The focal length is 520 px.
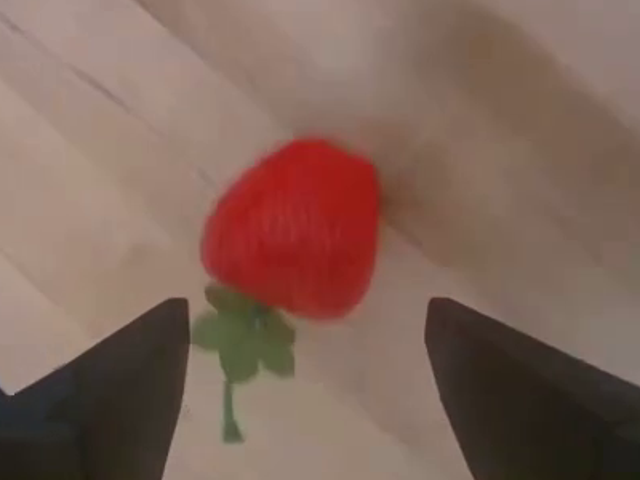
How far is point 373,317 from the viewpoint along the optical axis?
5.67 inches

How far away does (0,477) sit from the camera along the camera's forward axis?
40mm

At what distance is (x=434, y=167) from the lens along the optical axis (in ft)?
0.420

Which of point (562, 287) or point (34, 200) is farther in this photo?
point (34, 200)

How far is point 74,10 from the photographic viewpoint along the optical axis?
13.7 cm

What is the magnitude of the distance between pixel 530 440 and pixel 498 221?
0.205 feet

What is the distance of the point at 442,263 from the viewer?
0.443 feet

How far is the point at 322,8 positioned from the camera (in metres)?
0.123

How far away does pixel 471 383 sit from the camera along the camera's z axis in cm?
9.2

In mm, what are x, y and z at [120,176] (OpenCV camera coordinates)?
(-60, -19, 150)

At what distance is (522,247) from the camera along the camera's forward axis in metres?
0.129

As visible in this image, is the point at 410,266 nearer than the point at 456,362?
No

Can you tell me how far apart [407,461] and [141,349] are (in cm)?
10.6

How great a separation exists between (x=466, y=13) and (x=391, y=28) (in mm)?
16

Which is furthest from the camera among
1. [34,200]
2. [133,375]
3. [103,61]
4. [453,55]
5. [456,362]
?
[34,200]

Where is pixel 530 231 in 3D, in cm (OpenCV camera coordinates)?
(4.9, -0.2, 12.8)

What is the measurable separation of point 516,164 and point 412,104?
27 millimetres

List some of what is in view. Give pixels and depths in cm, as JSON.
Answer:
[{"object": "strawberry", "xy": [292, 229], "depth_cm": 11.0}]
